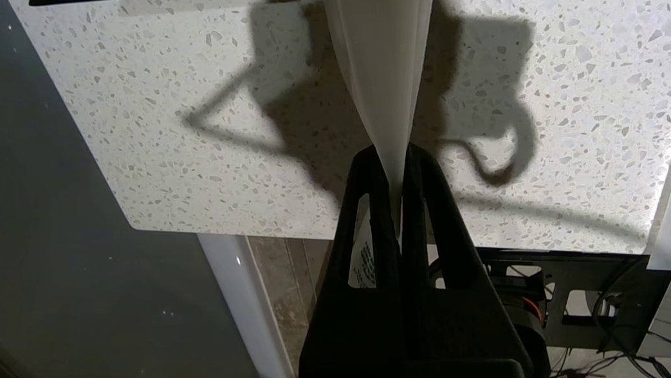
- Pixel (491, 80) is how far from the camera in centimeters? No need to be exact.
- 18 cm
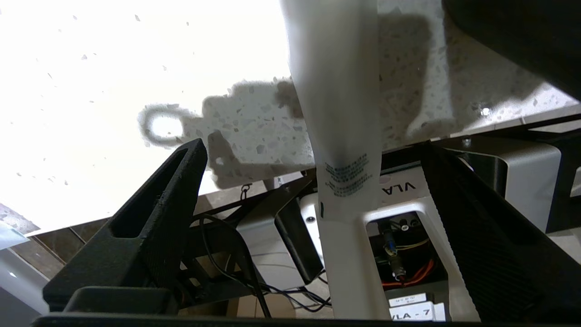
- Pixel (70, 53) is how far from the camera in centimeters? No need to be exact.
- 12 cm
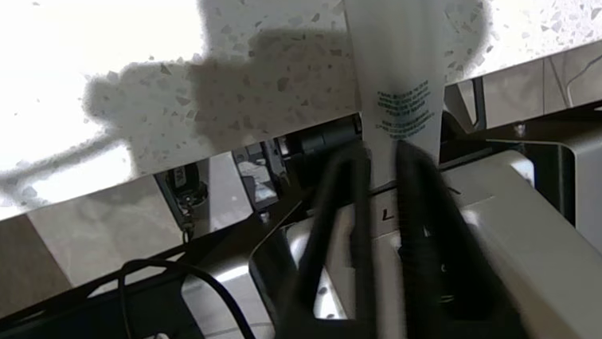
- Pixel (135, 309) is how far from the camera in centimeters? No need to be exact.
- 38 cm
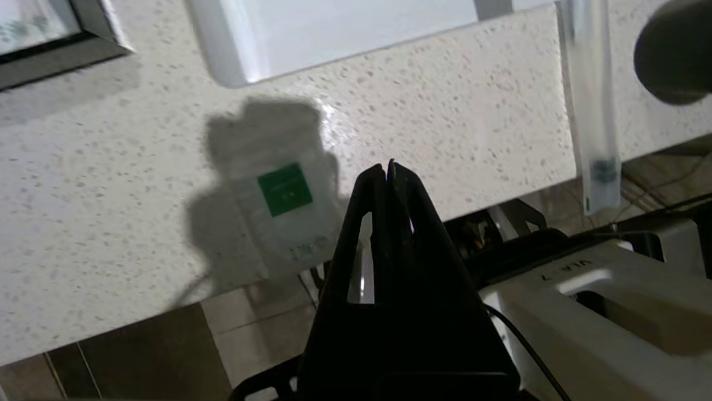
- Pixel (613, 282) is how far from the camera in centimeters? No need to be exact.
- 43 cm
